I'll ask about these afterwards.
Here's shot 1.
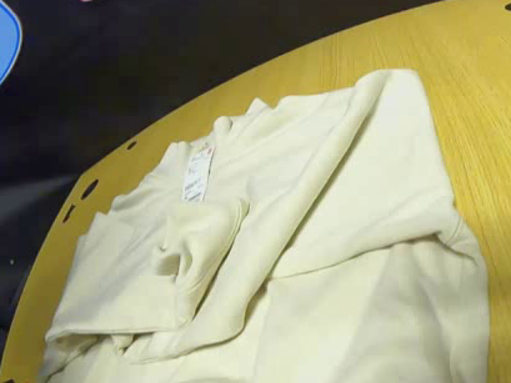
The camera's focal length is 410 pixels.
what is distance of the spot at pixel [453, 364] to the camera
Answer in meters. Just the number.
0.159
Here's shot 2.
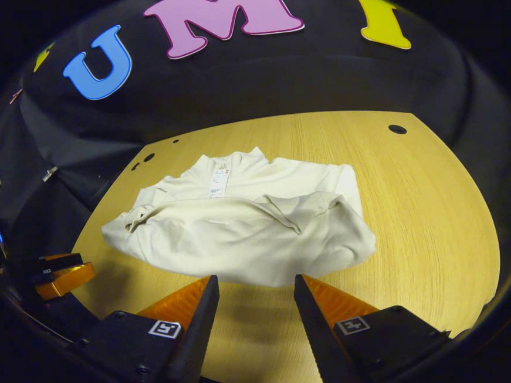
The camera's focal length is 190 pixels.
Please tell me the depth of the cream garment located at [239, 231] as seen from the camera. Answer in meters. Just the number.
0.293
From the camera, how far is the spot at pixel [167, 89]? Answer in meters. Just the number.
0.464
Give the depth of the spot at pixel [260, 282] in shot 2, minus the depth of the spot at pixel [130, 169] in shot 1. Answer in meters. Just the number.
-0.505
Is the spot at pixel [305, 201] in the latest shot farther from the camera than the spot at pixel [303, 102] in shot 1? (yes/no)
no
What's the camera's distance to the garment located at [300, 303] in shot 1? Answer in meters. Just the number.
0.253
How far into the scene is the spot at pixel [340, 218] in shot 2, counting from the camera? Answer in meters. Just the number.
0.254
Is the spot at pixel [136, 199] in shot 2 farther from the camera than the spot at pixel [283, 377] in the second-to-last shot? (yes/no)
yes
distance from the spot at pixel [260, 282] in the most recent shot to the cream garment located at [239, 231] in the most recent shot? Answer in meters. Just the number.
0.099
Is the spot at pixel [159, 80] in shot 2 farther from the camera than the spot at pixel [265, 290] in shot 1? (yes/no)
yes
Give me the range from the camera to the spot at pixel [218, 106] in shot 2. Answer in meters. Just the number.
0.557
